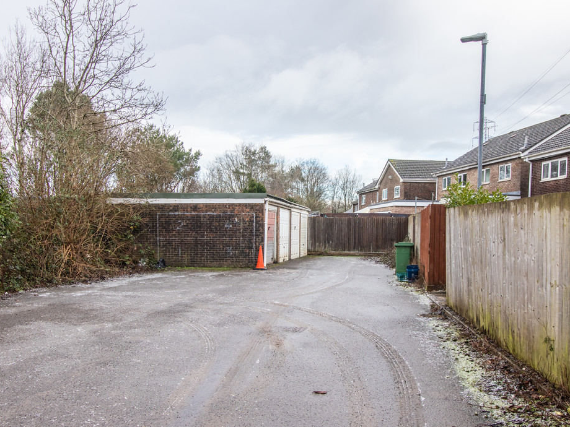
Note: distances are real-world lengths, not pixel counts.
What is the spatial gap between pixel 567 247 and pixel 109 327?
20.0 feet

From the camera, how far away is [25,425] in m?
3.36

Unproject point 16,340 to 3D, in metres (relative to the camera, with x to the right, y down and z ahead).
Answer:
(-3.63, 1.71, 5.83)

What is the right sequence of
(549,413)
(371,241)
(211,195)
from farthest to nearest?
(371,241) > (211,195) > (549,413)

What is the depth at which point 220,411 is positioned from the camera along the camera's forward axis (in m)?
3.61

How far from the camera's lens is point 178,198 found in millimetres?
16511

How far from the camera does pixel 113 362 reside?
4901mm

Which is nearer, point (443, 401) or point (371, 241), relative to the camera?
point (443, 401)

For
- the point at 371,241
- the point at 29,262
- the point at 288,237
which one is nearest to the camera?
the point at 29,262

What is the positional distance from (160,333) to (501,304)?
4.62 m

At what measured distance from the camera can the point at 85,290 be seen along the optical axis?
34.5 feet

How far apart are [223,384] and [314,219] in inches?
864

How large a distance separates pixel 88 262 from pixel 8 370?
883 centimetres

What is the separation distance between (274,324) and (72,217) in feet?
28.5

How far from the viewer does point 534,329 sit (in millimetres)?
4222

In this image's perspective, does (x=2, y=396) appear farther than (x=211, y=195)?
No

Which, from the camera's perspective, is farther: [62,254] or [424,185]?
[424,185]

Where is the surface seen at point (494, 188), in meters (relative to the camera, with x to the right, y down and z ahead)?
(13.76, -1.64, 27.63)

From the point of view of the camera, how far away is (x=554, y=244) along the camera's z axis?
12.6 feet

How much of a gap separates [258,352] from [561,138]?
936 inches

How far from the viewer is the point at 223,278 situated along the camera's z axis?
1294 centimetres

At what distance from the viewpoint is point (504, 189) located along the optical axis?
87.9ft

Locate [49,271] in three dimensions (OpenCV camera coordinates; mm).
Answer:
(-6322, 1572, 11555)
